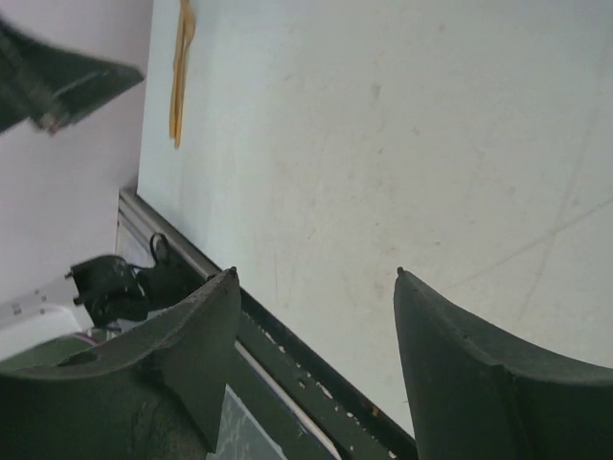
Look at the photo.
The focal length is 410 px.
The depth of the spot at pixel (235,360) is 0.55 metres.
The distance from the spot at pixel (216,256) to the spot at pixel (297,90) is 0.26 metres.
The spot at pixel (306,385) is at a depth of 0.45 metres.
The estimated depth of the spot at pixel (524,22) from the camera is 0.26 metres.
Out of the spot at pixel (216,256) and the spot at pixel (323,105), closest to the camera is the spot at pixel (323,105).
